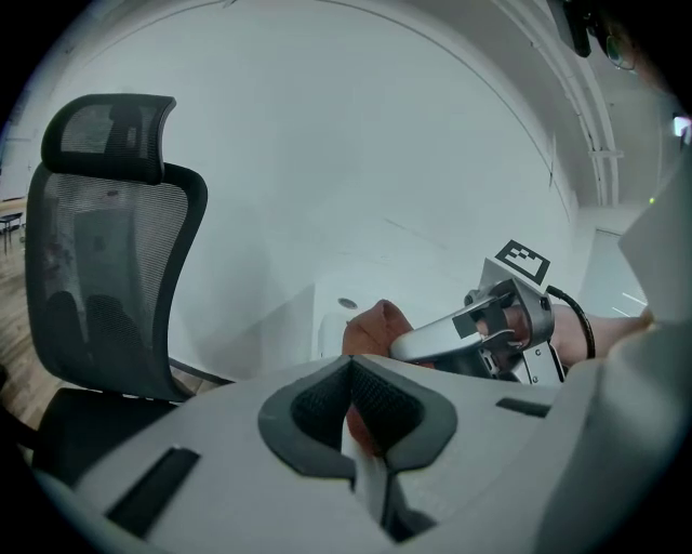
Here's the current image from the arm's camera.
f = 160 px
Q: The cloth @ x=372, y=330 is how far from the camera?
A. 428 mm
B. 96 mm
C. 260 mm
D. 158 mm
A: D. 158 mm
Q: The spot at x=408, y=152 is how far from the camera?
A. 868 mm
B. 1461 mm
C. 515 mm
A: C. 515 mm
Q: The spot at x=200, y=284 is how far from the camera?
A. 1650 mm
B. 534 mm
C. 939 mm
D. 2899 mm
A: B. 534 mm
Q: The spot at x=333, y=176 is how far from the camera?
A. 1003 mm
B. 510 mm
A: B. 510 mm
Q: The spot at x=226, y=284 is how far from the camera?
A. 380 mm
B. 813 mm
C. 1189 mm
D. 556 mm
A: D. 556 mm
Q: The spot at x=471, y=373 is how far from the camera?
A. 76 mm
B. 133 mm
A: B. 133 mm
